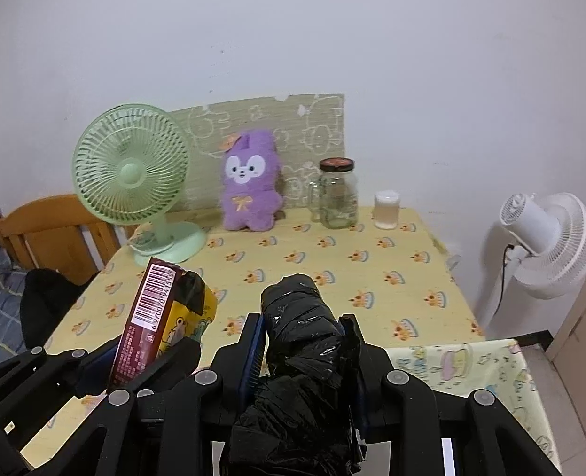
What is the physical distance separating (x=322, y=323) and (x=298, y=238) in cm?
49.0

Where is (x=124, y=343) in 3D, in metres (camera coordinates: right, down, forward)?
(-0.077, 0.047, 0.109)

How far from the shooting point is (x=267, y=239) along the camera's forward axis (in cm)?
59.9

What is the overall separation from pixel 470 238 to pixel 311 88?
1.934 feet

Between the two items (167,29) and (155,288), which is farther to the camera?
(167,29)

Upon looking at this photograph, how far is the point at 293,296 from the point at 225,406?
0.056 metres

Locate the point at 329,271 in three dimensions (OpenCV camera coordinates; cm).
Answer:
(6.1, 5.7, 48.5)

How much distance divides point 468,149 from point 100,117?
778 mm

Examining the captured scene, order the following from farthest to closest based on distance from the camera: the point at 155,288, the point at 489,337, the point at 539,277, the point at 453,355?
the point at 489,337 > the point at 539,277 > the point at 453,355 > the point at 155,288

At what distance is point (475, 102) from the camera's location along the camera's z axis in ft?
1.777

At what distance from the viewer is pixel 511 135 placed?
563 millimetres

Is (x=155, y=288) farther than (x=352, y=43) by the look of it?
No

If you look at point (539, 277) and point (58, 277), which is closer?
point (539, 277)

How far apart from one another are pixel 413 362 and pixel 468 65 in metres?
0.665

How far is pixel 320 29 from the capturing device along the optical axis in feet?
1.664

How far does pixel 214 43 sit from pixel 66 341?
2.197ft

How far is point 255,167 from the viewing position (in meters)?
0.595

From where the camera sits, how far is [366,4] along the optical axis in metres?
0.464

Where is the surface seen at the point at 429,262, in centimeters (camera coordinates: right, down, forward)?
(24.5, 4.2, 47.9)

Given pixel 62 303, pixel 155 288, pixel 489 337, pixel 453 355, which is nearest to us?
pixel 155 288

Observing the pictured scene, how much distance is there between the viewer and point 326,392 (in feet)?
0.252

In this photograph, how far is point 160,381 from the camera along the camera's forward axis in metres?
0.099

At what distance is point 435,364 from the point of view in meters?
0.217
